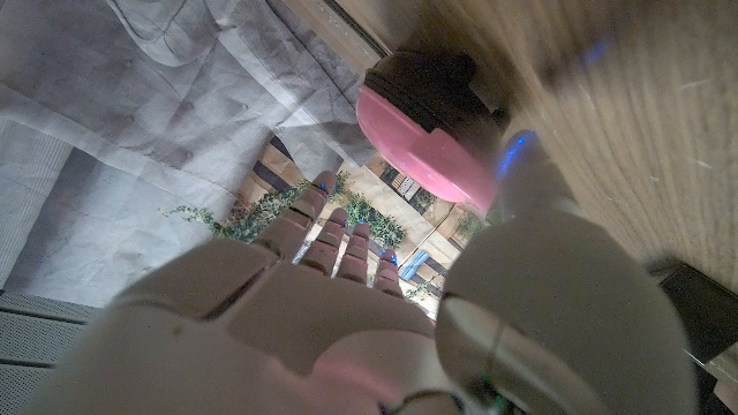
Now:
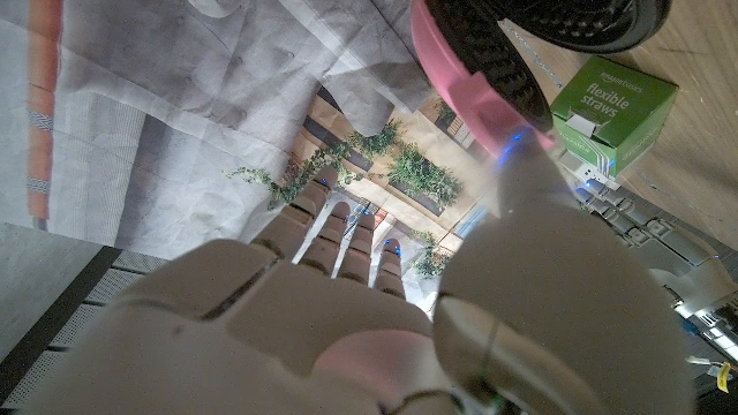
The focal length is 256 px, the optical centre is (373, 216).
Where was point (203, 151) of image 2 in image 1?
[138, 188]
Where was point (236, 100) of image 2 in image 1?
[183, 142]
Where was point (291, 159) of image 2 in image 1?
[237, 201]
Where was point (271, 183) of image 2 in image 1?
[214, 223]
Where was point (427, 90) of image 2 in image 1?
[372, 149]
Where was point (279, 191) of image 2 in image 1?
[222, 232]
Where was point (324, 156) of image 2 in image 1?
[273, 200]
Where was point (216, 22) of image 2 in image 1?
[168, 70]
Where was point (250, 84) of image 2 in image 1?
[200, 128]
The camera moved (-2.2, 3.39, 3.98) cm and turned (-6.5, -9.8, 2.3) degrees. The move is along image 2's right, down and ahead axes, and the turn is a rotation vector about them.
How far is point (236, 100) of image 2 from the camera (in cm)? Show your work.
Same point in image 1: (183, 142)
Lens distortion: small, but non-square pixels can throw off triangulation
Estimated depth ≈ 56.4 cm
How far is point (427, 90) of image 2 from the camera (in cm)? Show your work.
Same point in image 1: (372, 149)
Lens distortion: small, but non-square pixels can throw off triangulation
Estimated depth ≈ 60.2 cm
